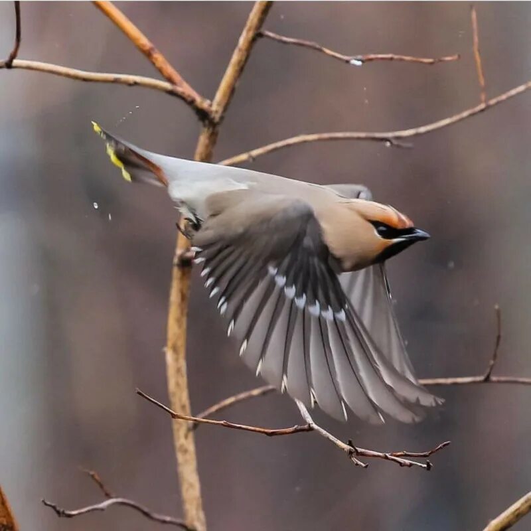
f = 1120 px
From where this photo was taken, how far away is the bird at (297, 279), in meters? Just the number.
0.630
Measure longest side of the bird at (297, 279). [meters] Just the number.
0.247
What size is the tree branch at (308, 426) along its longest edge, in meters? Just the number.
0.142
